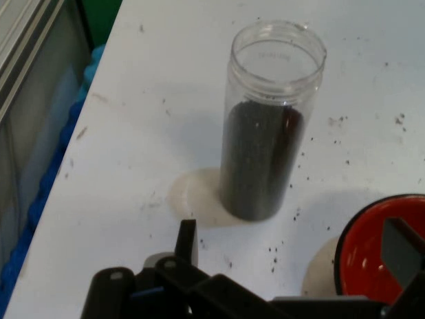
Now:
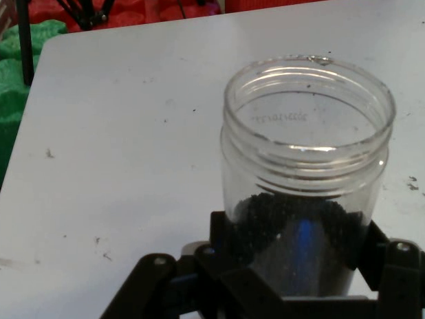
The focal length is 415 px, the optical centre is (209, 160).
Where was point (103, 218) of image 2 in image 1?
[170, 87]
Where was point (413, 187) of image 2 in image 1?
[399, 123]
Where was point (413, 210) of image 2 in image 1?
[390, 139]
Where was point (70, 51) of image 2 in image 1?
out of view
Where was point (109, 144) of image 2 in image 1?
[185, 32]
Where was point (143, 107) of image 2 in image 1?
[219, 6]
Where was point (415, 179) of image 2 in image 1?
[404, 118]
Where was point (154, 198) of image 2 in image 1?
[208, 82]
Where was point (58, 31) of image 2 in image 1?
out of view
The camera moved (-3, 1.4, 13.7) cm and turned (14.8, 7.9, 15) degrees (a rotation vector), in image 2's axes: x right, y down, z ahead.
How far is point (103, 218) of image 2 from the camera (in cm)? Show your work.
In image 1: (170, 87)
Lens distortion: small
Without the rotation = (170, 87) rotated by (-14.8, -7.9, -15) degrees = (108, 214)
Parallax in x = 108 − 103 = 5 px, too small to triangulate
Depth ≈ 35.6 cm
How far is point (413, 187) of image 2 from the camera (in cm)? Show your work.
In image 1: (399, 123)
Lens distortion: small
Without the rotation = (399, 123) rotated by (-14.8, -7.9, -15) degrees = (332, 191)
Parallax in x = 332 − 413 = -81 px
Pixels from centre = 332 − 209 = 123 px
Depth = (focal length × move right − pixels from centre × move ahead) / parallax = (415 × (-3) − 123 × 13.7) / (-81) = (-1245 − 1685.1) / (-81) = -2930.1 / (-81) = 36.2 cm
